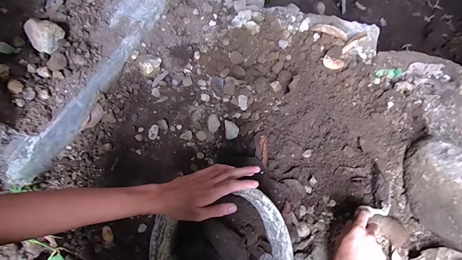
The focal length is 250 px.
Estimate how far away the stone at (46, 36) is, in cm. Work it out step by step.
Endpoints: (25, 32), (65, 32)
True size ≈ 9.3 cm
Apparent size = 65 − 25 = 40 px
Distance from the camera = focal length × true size ÷ apparent size = 250 × 9.3 ÷ 40 = 58.1 cm
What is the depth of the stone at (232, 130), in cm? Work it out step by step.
Endpoints: (230, 121), (230, 139)
True size ≈ 4.8 cm
Apparent size = 139 − 121 = 18 px
Distance from the camera = focal length × true size ÷ apparent size = 250 × 4.8 ÷ 18 = 66.7 cm
